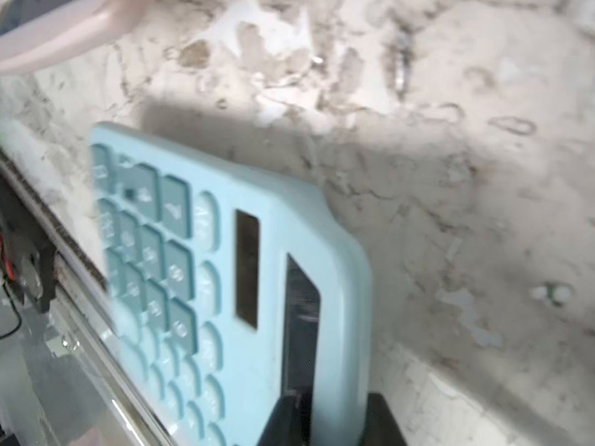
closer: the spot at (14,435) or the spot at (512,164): The spot at (512,164)
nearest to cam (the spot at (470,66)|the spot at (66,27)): The spot at (470,66)
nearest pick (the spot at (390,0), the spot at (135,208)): The spot at (390,0)
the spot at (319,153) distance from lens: 4.3 inches
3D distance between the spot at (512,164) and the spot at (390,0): 1.8 inches
